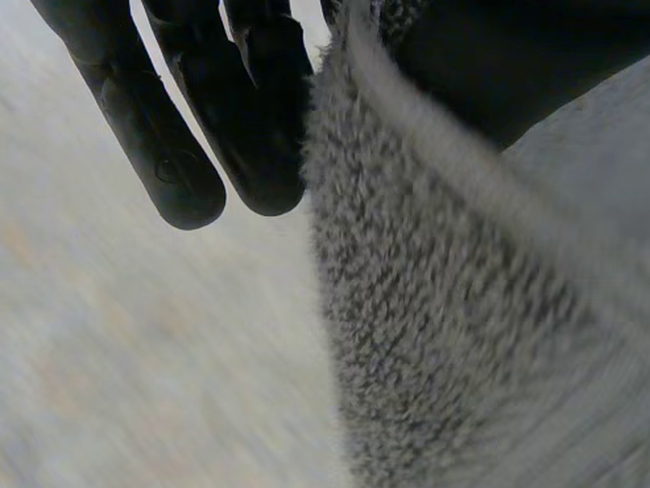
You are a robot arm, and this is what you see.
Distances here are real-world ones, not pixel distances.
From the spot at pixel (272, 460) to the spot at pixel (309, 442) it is 1.8 inches.
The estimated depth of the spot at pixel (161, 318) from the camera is 24.5 inches.
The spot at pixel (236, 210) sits 25.8 inches from the camera.
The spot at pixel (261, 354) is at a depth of 24.7 inches.
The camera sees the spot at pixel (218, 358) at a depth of 24.5 inches.
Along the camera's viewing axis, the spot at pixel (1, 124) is 24.9 inches out.
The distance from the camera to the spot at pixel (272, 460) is 23.9 inches.
